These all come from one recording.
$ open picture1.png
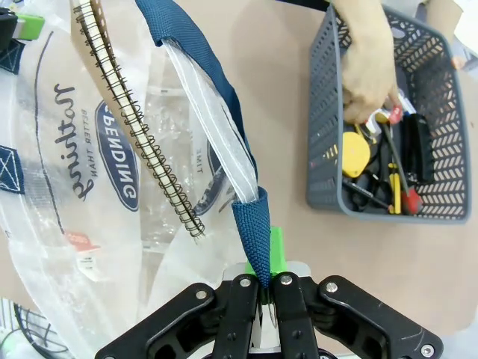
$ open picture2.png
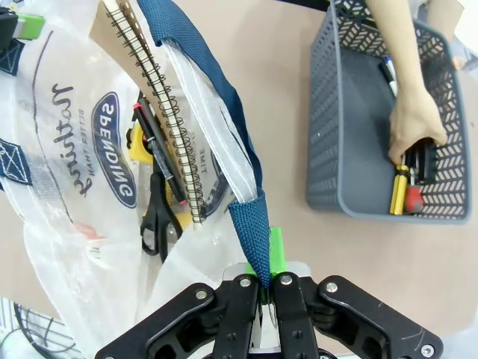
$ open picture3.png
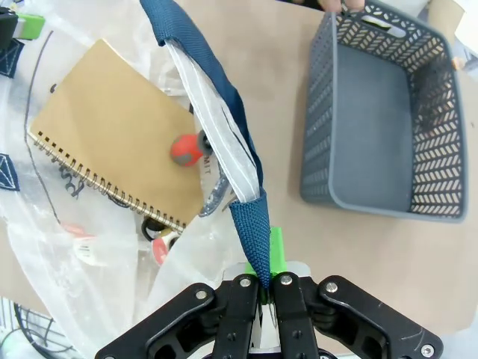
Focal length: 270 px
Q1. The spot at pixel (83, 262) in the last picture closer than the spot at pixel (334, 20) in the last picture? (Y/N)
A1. N

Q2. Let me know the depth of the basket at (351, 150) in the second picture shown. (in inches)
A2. 14.9 inches

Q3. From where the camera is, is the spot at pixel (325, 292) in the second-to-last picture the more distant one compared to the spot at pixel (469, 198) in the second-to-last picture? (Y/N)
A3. N

